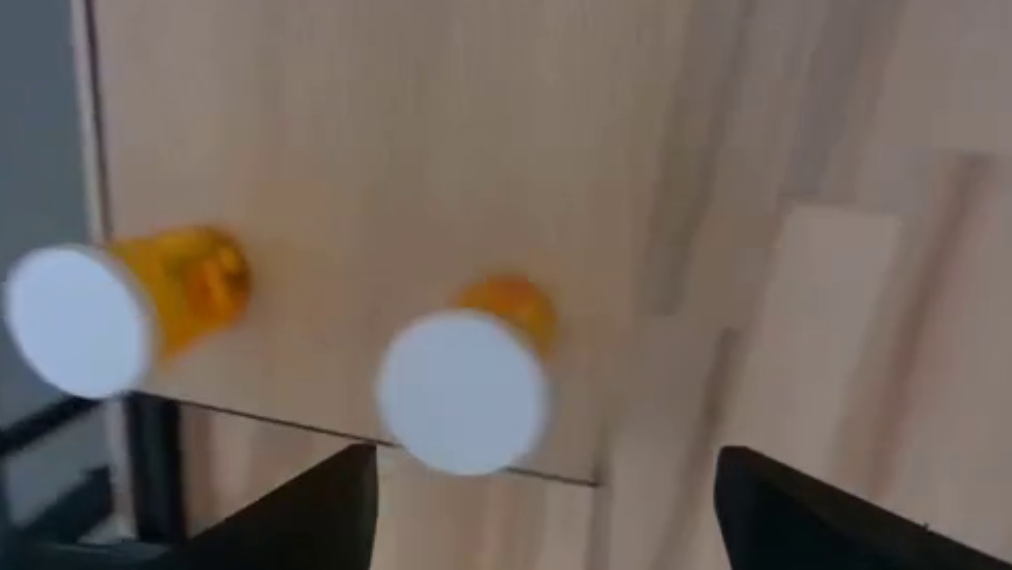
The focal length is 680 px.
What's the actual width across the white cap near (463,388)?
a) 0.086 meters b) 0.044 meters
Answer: b
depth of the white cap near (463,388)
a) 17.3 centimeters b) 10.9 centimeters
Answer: a
